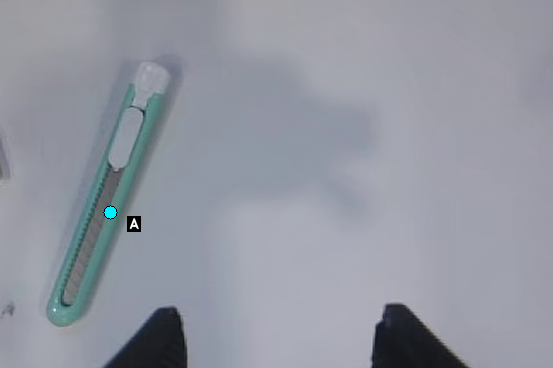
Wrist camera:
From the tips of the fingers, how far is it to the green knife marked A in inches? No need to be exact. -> ~7 inches
